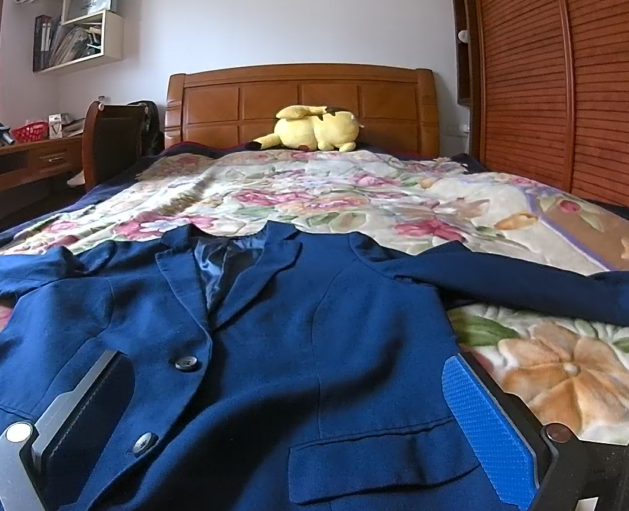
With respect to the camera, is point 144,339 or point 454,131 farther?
point 454,131

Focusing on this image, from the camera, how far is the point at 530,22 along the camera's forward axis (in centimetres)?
96.1

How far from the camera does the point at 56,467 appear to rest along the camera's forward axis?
0.059m

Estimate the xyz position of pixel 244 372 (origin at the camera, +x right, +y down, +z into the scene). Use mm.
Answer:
(-56, 95, 290)

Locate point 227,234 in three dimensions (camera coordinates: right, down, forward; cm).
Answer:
(-16.5, -4.0, 70.2)

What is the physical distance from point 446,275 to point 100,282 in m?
0.416

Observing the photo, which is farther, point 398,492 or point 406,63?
point 406,63

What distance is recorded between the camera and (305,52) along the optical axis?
1.781m

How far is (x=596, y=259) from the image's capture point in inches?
18.49

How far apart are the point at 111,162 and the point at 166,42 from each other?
92.2 cm

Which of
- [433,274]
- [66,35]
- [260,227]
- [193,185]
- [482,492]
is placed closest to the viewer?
[482,492]

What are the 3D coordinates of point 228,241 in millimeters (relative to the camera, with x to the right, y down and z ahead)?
(-143, -23, 617)

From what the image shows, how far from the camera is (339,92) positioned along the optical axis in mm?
1811

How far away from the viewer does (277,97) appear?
180.7 cm

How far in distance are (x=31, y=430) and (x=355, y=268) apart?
1.416 ft

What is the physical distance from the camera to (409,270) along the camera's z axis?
43.1cm

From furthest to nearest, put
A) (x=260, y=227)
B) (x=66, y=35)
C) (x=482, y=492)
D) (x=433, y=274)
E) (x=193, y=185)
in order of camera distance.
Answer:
(x=66, y=35) > (x=193, y=185) > (x=260, y=227) > (x=433, y=274) > (x=482, y=492)

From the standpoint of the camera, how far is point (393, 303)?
1.243 ft

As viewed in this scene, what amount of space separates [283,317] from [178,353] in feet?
0.399

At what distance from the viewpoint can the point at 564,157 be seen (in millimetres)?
944

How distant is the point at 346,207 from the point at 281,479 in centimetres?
74.6

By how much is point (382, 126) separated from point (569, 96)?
109.1 cm

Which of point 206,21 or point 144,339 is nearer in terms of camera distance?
point 144,339
